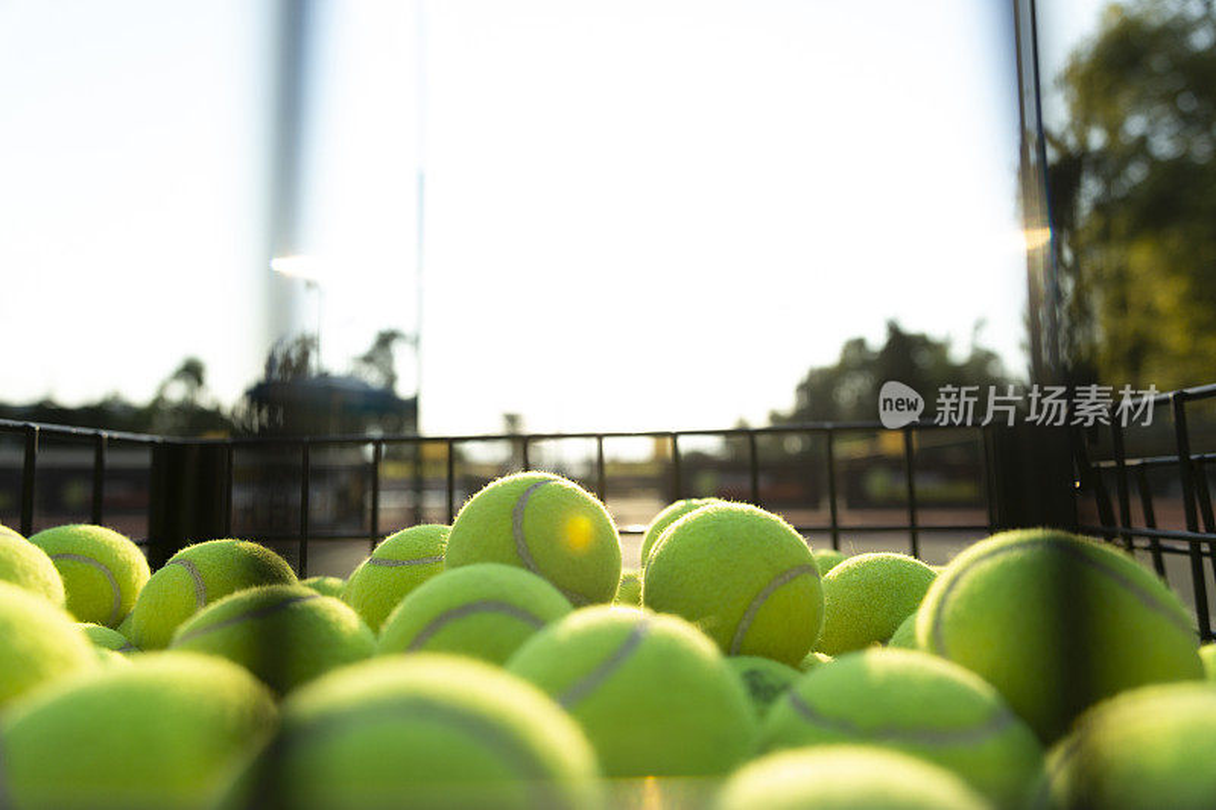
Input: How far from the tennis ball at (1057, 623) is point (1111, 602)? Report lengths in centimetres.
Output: 1.9cm
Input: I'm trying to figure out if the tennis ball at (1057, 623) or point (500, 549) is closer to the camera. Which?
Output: the tennis ball at (1057, 623)
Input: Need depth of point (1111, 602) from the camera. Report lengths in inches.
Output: 10.0in
